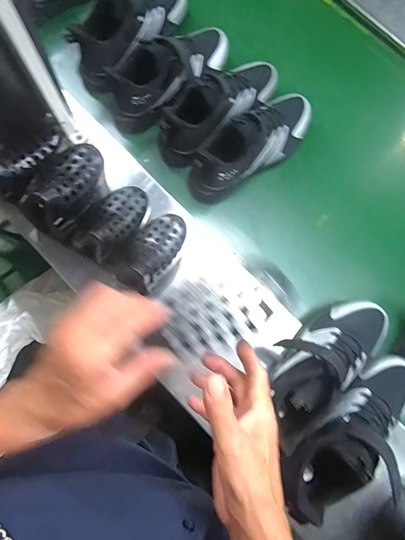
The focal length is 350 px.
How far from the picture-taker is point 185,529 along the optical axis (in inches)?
12.04

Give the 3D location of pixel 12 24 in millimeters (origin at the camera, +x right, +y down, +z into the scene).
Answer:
(-237, -307, 441)

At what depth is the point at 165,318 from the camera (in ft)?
1.074

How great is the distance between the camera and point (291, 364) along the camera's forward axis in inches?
20.74

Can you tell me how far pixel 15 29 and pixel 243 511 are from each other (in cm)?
59.0

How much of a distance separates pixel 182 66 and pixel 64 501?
63.5 centimetres

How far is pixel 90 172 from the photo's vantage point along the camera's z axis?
517mm

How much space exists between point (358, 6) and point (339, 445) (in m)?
0.834

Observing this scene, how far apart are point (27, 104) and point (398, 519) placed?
833mm

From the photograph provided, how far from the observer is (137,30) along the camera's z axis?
63.4 centimetres

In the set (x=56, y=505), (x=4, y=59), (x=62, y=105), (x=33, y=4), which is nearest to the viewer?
(x=56, y=505)

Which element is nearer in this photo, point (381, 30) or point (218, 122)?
point (218, 122)

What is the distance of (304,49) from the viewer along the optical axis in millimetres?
728

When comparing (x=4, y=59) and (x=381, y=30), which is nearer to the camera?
(x=4, y=59)

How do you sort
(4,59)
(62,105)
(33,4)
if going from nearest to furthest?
(4,59) < (62,105) < (33,4)

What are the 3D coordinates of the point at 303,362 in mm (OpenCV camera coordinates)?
(147, 136, 514)

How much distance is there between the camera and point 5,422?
295mm

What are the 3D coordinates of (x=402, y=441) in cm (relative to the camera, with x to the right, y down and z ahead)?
(31.4, 27.0, 55.4)

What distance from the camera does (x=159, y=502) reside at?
32.7cm

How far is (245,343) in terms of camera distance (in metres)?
0.377

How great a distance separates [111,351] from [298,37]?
762 mm

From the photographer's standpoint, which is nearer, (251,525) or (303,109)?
(251,525)

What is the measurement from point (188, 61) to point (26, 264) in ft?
3.198
